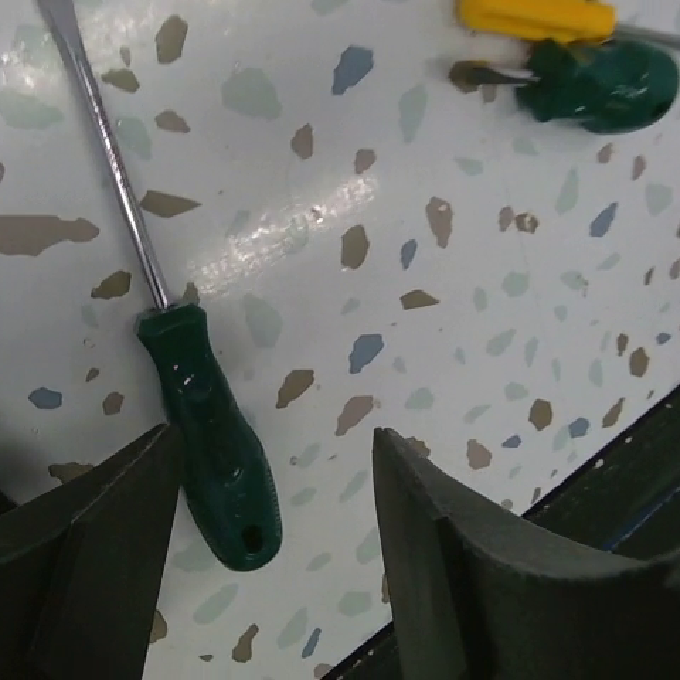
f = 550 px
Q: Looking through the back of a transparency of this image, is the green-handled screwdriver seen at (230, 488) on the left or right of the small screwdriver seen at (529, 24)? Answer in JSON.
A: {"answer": "right"}
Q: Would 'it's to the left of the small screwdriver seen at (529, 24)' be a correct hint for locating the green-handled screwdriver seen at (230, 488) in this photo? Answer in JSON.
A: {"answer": "yes"}
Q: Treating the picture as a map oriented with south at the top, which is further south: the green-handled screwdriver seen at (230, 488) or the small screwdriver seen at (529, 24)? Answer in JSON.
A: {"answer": "the small screwdriver"}
